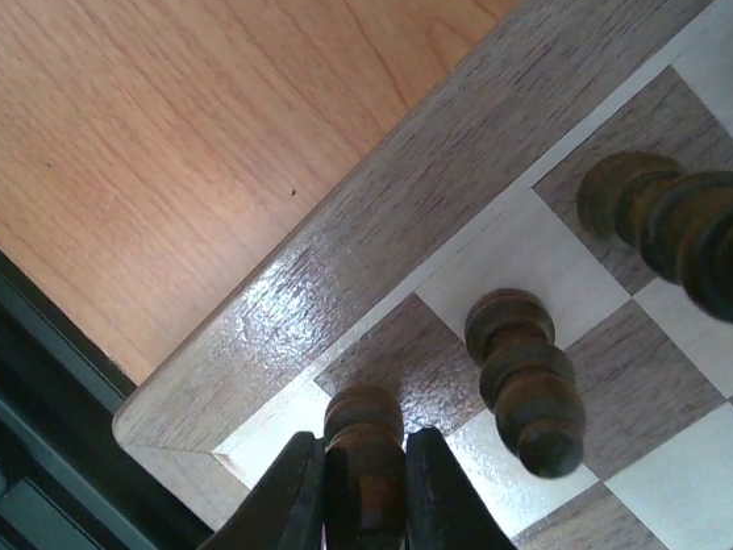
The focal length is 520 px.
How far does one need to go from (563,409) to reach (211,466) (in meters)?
0.090

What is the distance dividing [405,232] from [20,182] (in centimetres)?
10.8

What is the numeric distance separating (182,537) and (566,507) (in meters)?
0.131

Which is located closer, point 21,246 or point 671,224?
point 671,224

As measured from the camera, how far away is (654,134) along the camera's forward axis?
3.63 inches

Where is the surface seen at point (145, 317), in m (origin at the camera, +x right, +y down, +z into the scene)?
(-0.062, 0.012, 0.144)

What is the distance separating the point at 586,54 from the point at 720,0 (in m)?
0.022

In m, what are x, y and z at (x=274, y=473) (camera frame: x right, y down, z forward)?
(-0.013, 0.027, 0.070)

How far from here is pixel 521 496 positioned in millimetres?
116

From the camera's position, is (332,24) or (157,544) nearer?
(332,24)

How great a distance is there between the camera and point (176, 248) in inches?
5.39

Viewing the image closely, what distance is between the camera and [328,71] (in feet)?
0.393

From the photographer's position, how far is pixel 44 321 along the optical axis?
0.176 metres

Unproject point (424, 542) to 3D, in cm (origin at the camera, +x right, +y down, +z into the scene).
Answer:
(0.7, 3.3, 6.3)

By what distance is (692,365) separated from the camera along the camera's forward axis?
0.103 meters

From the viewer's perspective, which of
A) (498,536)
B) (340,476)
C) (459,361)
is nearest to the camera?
(498,536)

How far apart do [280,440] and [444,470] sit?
2.30 inches

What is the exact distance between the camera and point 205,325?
0.116m

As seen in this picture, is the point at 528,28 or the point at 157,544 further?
the point at 157,544

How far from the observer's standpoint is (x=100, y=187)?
0.135 meters

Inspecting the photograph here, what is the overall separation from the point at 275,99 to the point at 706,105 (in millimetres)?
89

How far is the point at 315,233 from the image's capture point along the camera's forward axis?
105 mm

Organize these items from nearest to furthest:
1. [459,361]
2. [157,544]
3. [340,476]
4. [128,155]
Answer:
[340,476] → [459,361] → [128,155] → [157,544]
